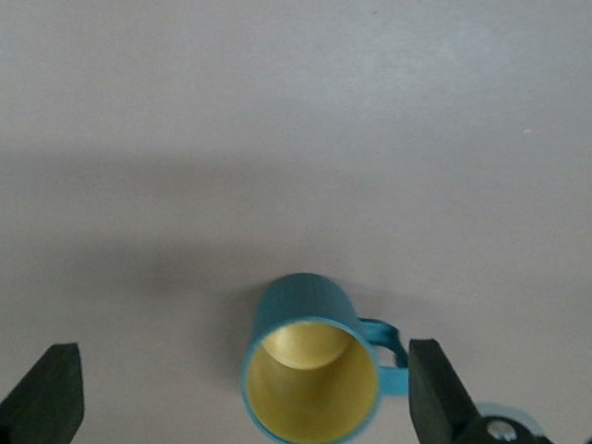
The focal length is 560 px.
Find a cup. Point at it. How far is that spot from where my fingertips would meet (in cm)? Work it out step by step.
Where the fingertips would meet: at (245, 351), depth ≈ 16.4 cm
Cup: at (311, 380), depth ≈ 38.8 cm
Ahead = object depth − fingertip depth = 38.8 − 16.4 = 22.4 cm
Right of the fingertips ≈ 3.1 cm
Down from the fingertips ≈ 10.2 cm
Total distance = √(ahead² + right² + down²) = √(22.4² + 3.1² + 10.2²) = 24.8 cm
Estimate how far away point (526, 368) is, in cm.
41.1
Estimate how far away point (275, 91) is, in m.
0.40
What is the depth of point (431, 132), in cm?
40.0
